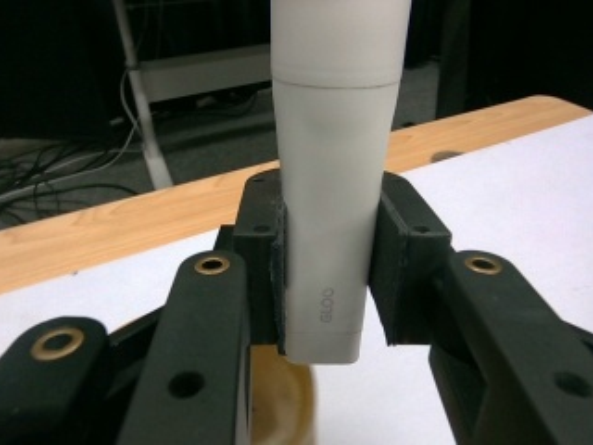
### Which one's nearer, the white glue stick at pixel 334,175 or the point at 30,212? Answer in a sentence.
Depth-wise, of the white glue stick at pixel 334,175 and the point at 30,212, the nearer is the white glue stick at pixel 334,175.

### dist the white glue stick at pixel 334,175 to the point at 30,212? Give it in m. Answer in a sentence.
The distance of the white glue stick at pixel 334,175 from the point at 30,212 is about 1.63 m.

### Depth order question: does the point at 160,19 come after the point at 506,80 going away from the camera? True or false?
True.

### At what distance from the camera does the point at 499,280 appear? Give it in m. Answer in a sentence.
The distance from the camera to the point at 499,280 is 0.07 m.

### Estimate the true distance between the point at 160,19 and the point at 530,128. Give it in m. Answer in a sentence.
The distance separating the point at 160,19 and the point at 530,128 is roughly 1.62 m.

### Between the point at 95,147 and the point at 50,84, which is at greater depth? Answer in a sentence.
In this photo, of the point at 95,147 and the point at 50,84, the more distant one is the point at 95,147.

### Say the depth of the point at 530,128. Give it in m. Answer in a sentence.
The estimated depth of the point at 530,128 from the camera is 0.47 m.

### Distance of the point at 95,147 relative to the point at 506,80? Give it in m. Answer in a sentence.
The real-world distance between the point at 506,80 and the point at 95,147 is approximately 1.57 m.

